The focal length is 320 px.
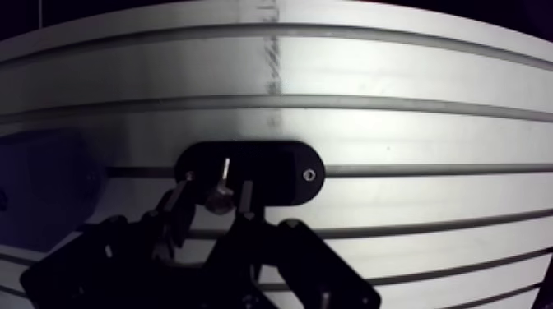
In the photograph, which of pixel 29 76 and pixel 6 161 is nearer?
pixel 6 161

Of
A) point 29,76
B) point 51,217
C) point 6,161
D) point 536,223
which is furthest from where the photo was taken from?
point 536,223

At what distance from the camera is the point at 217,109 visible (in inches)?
8.43

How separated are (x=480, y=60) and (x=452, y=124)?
0.199 feet

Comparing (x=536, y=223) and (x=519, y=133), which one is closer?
(x=519, y=133)

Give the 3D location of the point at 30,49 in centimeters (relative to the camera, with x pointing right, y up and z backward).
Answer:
(-20.8, 9.7, -19.8)

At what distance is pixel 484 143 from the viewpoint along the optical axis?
22.0 cm

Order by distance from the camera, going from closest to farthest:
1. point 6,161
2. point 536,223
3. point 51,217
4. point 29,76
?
point 6,161 < point 51,217 < point 29,76 < point 536,223

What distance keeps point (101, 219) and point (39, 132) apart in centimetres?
8.9

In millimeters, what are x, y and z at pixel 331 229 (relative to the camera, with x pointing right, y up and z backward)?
(45, -52, -240)

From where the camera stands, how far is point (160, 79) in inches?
8.18

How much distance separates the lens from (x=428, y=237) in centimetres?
24.0

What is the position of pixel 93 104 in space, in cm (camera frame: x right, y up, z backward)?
(-14.0, 4.6, -21.5)

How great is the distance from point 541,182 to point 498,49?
14.3 centimetres

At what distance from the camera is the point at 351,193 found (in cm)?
22.9

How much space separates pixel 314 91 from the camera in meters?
0.21

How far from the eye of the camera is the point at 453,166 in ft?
0.75

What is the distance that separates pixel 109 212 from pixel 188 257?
75 millimetres

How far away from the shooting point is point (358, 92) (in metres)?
0.21

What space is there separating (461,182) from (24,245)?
338 millimetres

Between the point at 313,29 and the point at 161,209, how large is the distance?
0.504 ft

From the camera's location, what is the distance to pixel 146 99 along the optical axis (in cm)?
21.1

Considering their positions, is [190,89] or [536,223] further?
[536,223]
